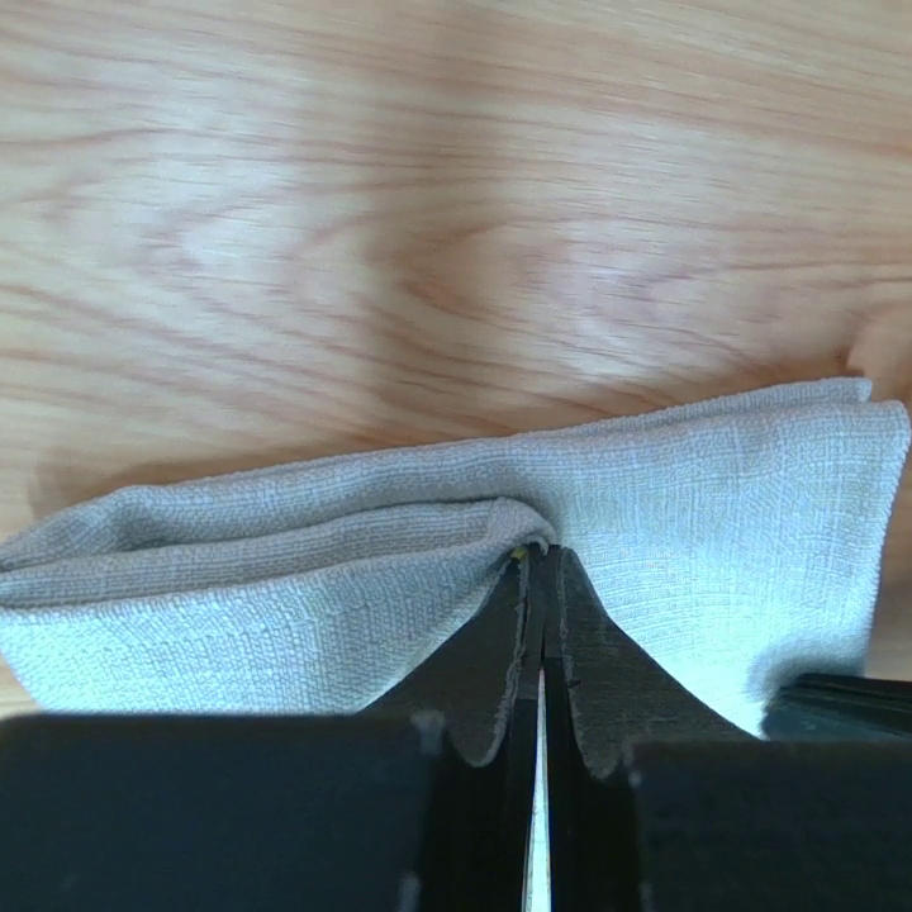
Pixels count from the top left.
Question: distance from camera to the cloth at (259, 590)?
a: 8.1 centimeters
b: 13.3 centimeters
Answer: b

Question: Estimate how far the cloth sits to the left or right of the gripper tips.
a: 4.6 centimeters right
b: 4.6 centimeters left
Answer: b

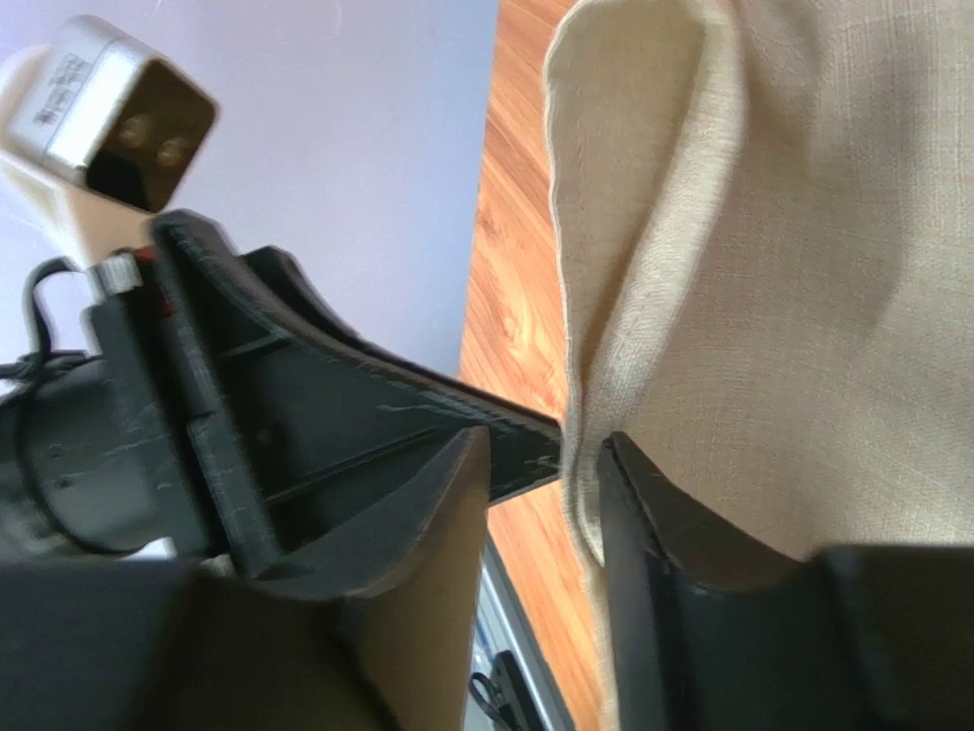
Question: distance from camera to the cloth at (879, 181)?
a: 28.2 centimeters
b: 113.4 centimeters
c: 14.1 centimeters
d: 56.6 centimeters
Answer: c

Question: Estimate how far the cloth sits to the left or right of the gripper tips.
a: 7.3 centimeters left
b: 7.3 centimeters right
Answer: b

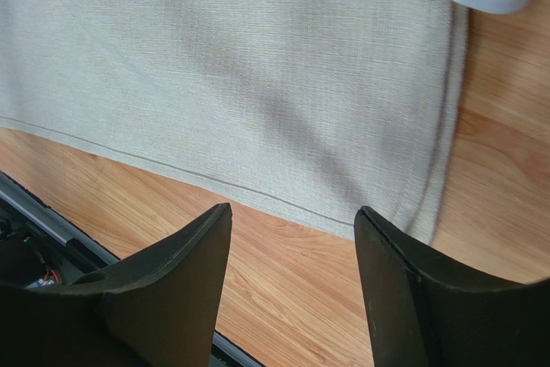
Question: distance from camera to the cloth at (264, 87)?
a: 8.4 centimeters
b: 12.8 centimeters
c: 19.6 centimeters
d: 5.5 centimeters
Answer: c

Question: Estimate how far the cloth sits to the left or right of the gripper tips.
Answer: 1.5 centimeters left

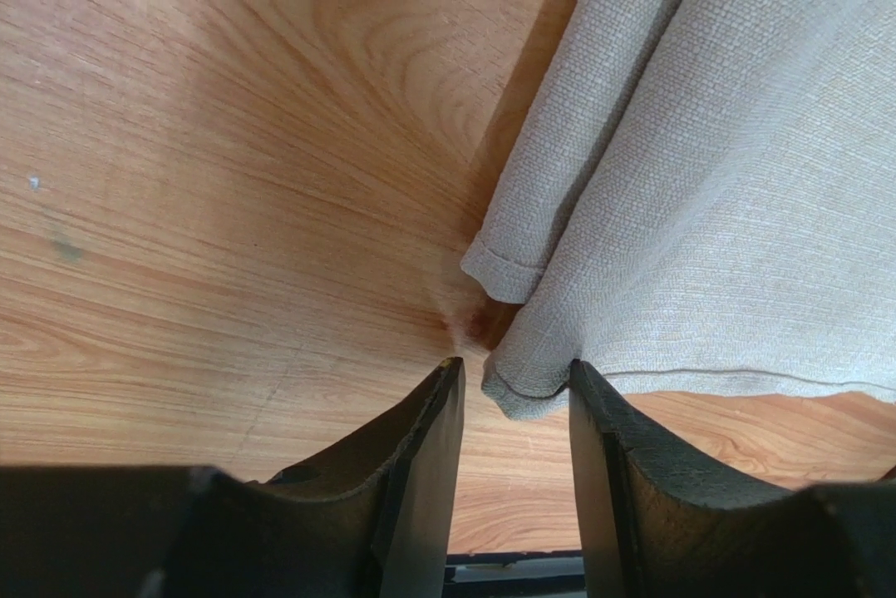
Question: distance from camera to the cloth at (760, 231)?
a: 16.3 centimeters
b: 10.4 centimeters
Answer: a

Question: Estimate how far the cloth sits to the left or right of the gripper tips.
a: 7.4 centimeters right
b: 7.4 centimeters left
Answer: a

